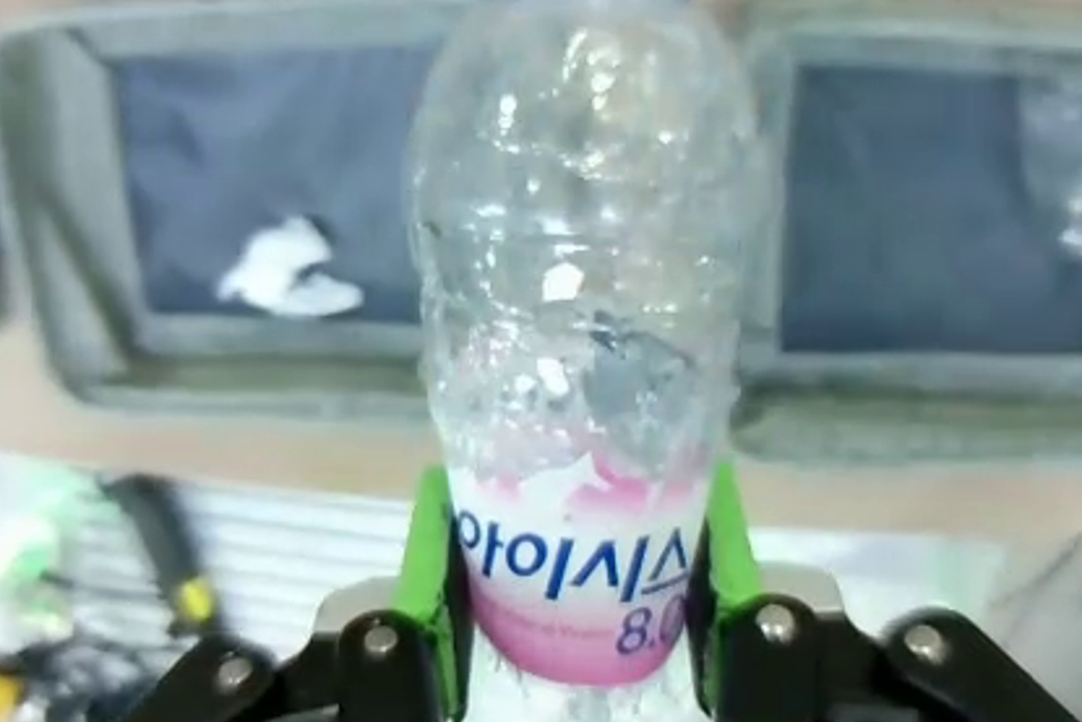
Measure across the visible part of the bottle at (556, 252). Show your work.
Actual size ≈ 4.1 cm
Endpoints: (415, 252), (752, 252)
Size in pixels = 752 - 415 = 337 px
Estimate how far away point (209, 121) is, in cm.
50.2
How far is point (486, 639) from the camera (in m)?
0.130
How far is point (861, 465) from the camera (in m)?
0.461
